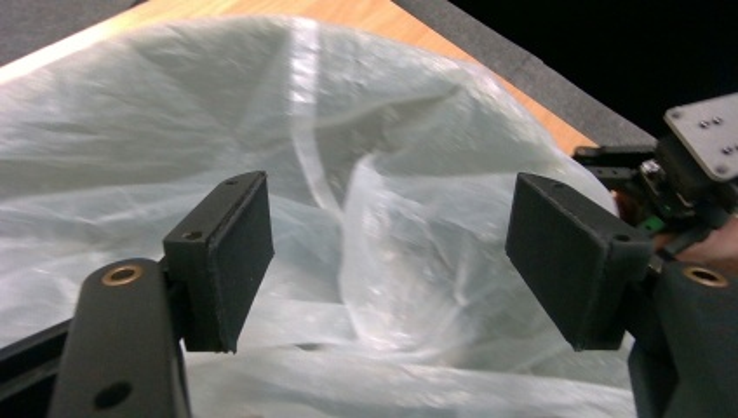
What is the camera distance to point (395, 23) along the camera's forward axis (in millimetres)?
474

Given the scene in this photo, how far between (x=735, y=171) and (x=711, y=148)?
19 mm

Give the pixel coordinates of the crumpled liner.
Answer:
[383, 216]

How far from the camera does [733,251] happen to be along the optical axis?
276 millimetres

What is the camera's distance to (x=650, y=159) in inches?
11.44

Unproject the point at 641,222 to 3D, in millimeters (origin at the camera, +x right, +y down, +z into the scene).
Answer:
(209, 10, 287)

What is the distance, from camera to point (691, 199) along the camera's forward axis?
25.1cm

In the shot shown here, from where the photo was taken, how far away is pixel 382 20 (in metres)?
0.47

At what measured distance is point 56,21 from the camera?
1.10m

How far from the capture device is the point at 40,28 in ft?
3.53

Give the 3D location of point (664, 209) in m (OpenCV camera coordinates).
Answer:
(0.213, 0.001, 0.271)

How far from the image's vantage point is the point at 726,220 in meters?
0.25
